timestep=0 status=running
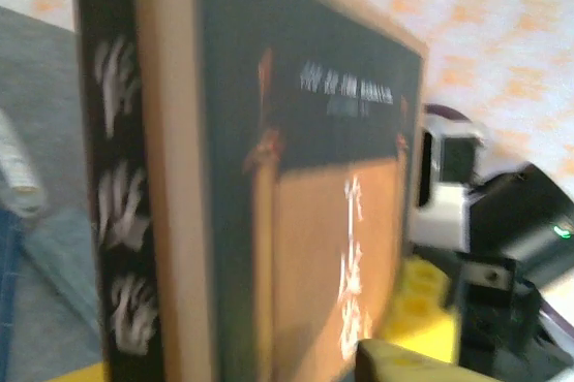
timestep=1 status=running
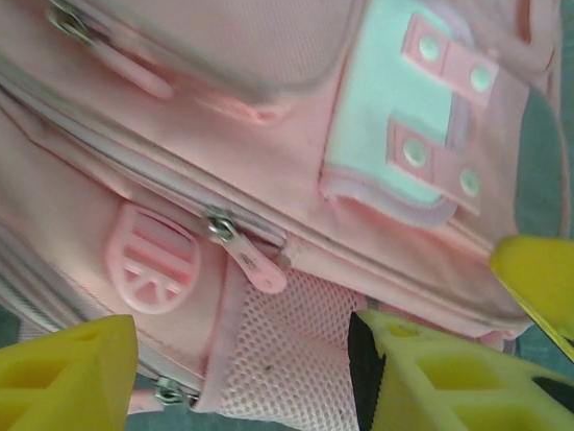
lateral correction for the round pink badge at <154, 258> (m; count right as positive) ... -0.03
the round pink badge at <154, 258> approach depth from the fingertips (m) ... 0.04
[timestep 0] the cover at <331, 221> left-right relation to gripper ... right
